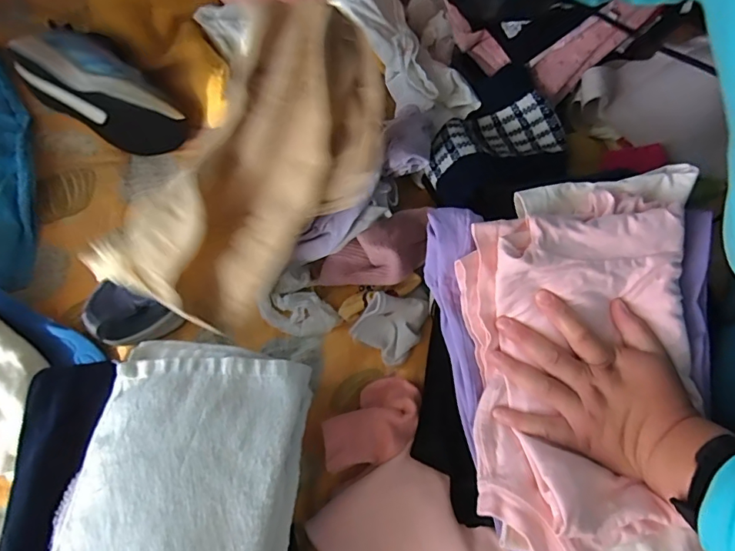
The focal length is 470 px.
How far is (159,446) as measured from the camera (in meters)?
0.374

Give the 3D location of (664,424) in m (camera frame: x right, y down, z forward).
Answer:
(0.227, 0.114, 0.338)

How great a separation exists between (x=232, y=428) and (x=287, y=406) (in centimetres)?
4.4

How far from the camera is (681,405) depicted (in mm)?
342

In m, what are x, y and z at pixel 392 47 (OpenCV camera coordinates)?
(0.030, -0.264, 0.544)

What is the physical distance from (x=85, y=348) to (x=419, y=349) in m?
0.350

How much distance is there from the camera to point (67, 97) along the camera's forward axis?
22.94 inches

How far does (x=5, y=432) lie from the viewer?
48.0 centimetres

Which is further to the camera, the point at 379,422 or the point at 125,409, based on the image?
the point at 379,422

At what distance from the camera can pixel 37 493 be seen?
41.4cm

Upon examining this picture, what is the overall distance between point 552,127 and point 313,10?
0.307m

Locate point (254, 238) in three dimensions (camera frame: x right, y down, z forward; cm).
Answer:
(-9.7, -3.3, 42.4)

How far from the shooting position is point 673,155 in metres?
0.496

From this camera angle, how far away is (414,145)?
1.524 ft

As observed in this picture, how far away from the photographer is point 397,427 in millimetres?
443

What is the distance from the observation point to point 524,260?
13.35 inches

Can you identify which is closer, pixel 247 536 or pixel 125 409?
pixel 247 536

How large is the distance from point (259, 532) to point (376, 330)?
0.213 metres

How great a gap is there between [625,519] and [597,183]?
260 millimetres

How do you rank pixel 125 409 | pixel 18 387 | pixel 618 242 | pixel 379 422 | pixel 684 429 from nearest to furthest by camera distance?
pixel 684 429
pixel 618 242
pixel 125 409
pixel 379 422
pixel 18 387

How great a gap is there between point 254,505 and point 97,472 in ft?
0.427

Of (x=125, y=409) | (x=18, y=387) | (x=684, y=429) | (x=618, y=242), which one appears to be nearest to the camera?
(x=684, y=429)

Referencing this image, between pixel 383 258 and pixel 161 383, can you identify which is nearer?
pixel 161 383
